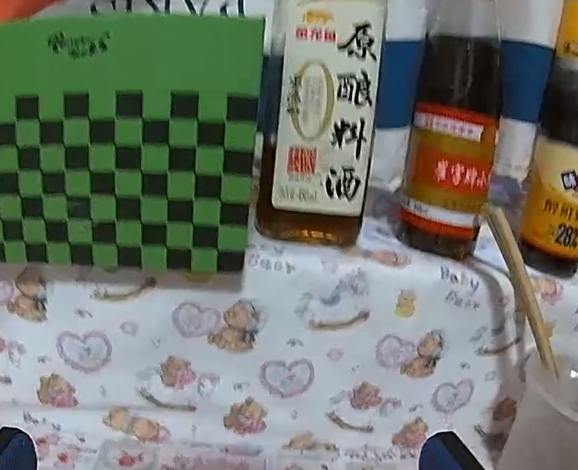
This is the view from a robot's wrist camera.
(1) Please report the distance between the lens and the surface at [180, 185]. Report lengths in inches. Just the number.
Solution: 8.6
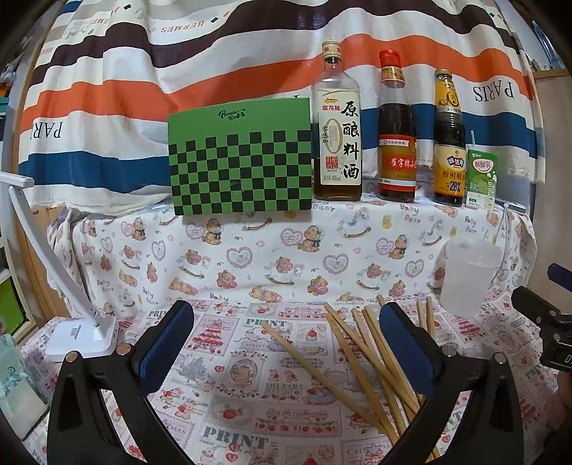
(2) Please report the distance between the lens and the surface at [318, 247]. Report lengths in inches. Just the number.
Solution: 11.5
